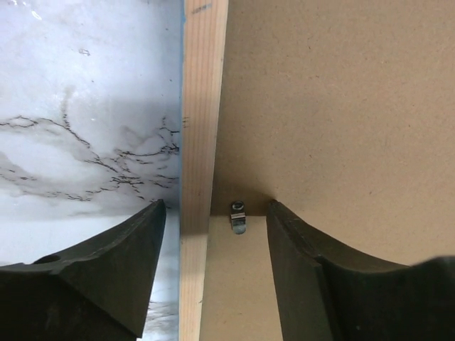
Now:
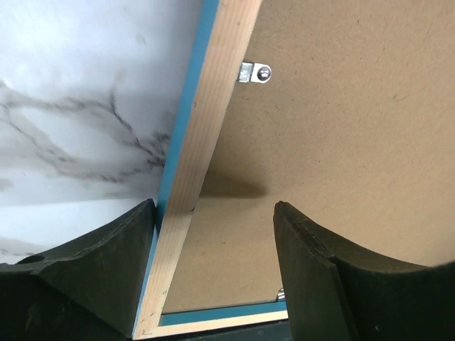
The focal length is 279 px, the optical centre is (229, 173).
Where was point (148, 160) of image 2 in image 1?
[113, 178]
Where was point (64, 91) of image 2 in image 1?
[13, 109]
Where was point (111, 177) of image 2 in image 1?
[77, 196]
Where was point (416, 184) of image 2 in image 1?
[440, 202]
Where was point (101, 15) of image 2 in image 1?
[38, 28]
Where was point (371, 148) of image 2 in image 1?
[372, 160]
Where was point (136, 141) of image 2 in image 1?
[97, 158]
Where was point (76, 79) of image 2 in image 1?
[24, 96]
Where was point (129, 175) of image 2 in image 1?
[95, 194]
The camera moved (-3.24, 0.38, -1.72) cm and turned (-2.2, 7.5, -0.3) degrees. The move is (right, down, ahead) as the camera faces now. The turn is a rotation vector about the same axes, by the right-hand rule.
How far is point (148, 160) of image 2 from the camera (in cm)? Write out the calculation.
Same point in image 1: (113, 178)
Lens distortion: small
Without the rotation = (113, 178) rotated by (2.2, -7.5, 0.3) degrees = (67, 166)
Shift in x = 67 − 148 = -81 px
Pixels from centre = 67 − 229 = -162 px
Depth = (focal length × move right − pixels from centre × move ahead) ÷ shift = (279 × (-3.24) − (-162) × (-1.72)) ÷ (-81) = (-903.96 − 278.64) ÷ (-81) = -1182.6 ÷ (-81) = 14.6 cm
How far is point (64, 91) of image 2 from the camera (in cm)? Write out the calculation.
Same point in image 1: (13, 109)
Lens distortion: small
Without the rotation = (13, 109) rotated by (2.2, -7.5, 0.3) degrees = (-55, 88)
Shift in x = -55 − 64 = -119 px
Pixels from centre = -55 − 229 = -284 px
Depth = (focal length × move right − pixels from centre × move ahead) ÷ shift = (279 × (-3.24) − (-284) × (-1.72)) ÷ (-119) = (-903.96 − 488.48) ÷ (-119) = -1392.44 ÷ (-119) = 11.7 cm
